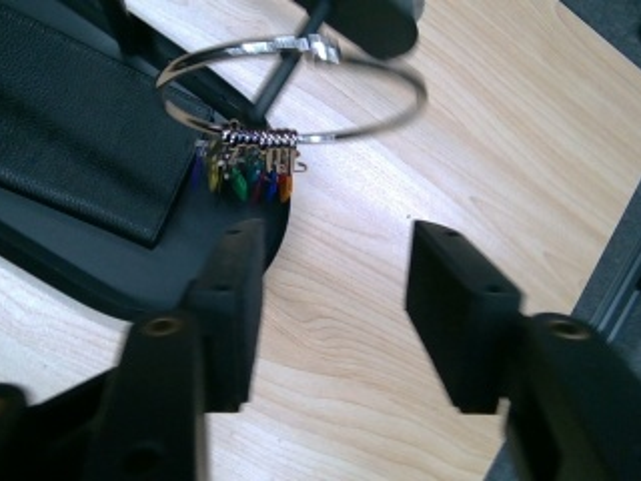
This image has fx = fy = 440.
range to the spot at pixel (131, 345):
6.5 cm
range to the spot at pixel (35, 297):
25.9 cm
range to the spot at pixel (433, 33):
32.3 cm
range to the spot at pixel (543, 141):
34.6 cm
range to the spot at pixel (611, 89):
36.1 cm
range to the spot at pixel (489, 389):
8.1 cm
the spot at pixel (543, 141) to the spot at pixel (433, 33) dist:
12.0 cm
